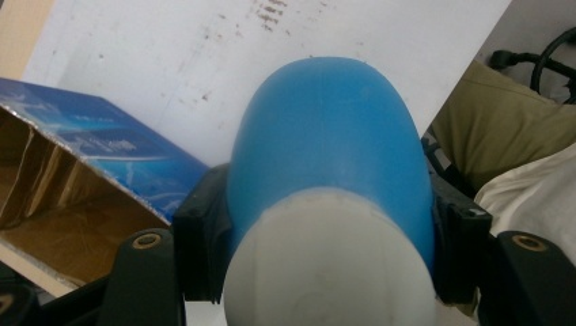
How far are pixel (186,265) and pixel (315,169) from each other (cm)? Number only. 4.1
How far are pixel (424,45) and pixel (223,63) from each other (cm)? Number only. 24.5
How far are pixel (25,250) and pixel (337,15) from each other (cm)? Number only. 39.1
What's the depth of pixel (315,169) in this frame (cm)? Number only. 7.5
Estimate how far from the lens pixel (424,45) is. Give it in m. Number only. 0.346
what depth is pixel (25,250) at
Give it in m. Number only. 0.245
